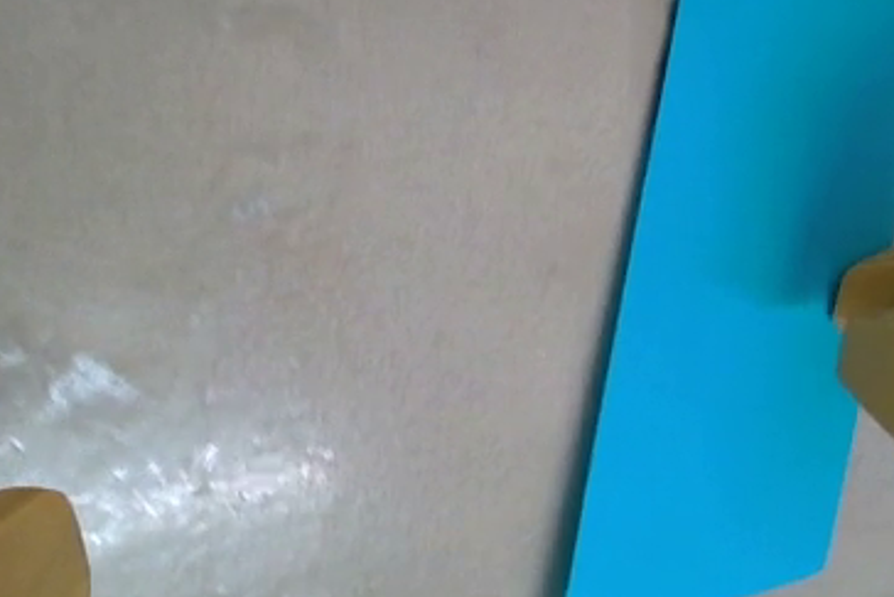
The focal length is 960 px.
Does the direction the gripper faces take it within 3 centimeters of the paper at column 801, row 151? Answer yes or no.
no
how far forward along the approach axis is the paper at column 801, row 151 relative to the finger tips
I need it in cm.
12.3
